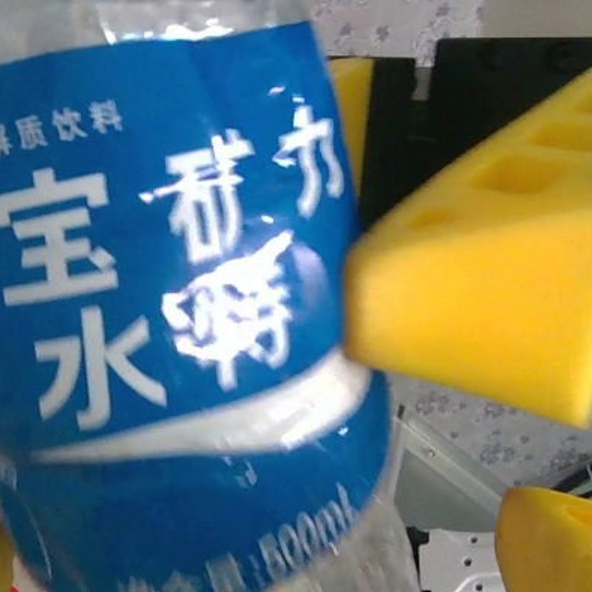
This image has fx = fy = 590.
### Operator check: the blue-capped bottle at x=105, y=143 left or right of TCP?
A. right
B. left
B

